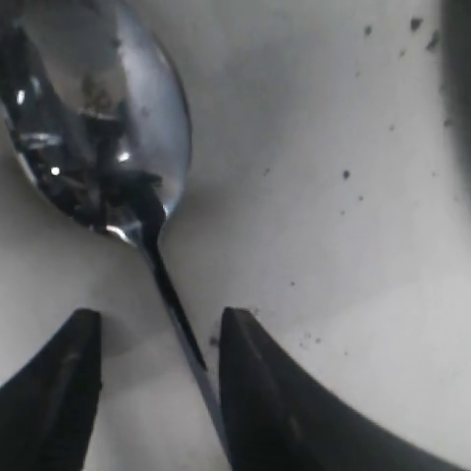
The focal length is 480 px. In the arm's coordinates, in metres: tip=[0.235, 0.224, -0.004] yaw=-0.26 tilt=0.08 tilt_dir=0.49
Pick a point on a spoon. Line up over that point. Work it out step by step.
Spoon: pixel (90, 90)
Going straight down, the gripper lands at: (161, 330)
Offset right in the picture ≈ -0.017 m
Offset up in the picture ≈ 0.061 m
Picture right, in the arm's axes = (cos(yaw), sin(yaw)) = (cos(-0.26), sin(-0.26)) = (0.966, -0.257)
Picture up, in the arm's axes = (-sin(yaw), cos(yaw)) = (0.257, 0.966)
Move = offset right × picture right + offset up × picture up = -0.017 × (0.966, -0.257) + 0.061 × (0.257, 0.966) = (-0.001, 0.063) m
New position = tip + move = (0.235, 0.224) + (-0.001, 0.063) = (0.234, 0.287) m
Distance to move = √((-0.001)² + 0.063²) = 0.063 m
Lined up before the move (within 0.02 m)? 0.063 ≥ 0.02, so no
